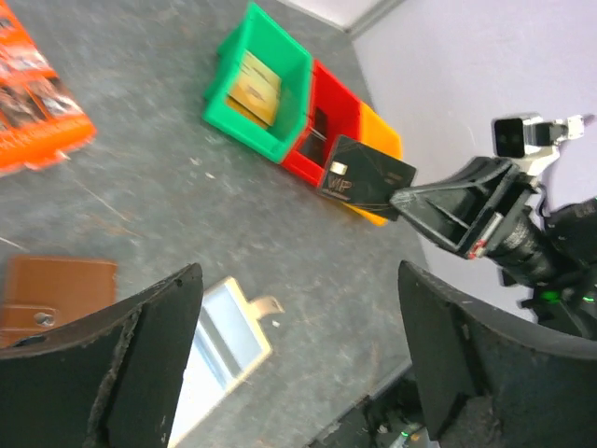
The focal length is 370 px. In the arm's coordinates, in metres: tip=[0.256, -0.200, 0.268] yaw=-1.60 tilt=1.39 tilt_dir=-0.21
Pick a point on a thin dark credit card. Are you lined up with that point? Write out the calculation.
Thin dark credit card: at (361, 176)
Where the gripper would land if lowered vertically: (95, 341)
Error right in the picture ≈ 0.125 m
Error up in the picture ≈ 0.129 m
Picture right, in the arm's axes = (cos(yaw), sin(yaw)) = (cos(-1.60), sin(-1.60)) = (-0.029, -1.000)
Picture up, in the arm's axes = (-sin(yaw), cos(yaw)) = (1.000, -0.029)
Move = error right · picture right + error up · picture up = 0.125 · (-0.029, -1.000) + 0.129 · (1.000, -0.029) = (0.125, -0.129) m
Target = tip + move = (0.256, -0.200) + (0.125, -0.129) = (0.381, -0.329) m
Length of the move = √(0.125² + (-0.129)²) = 0.180 m
Lined up (within 0.02 m)? 0.180 ≥ 0.02, so no
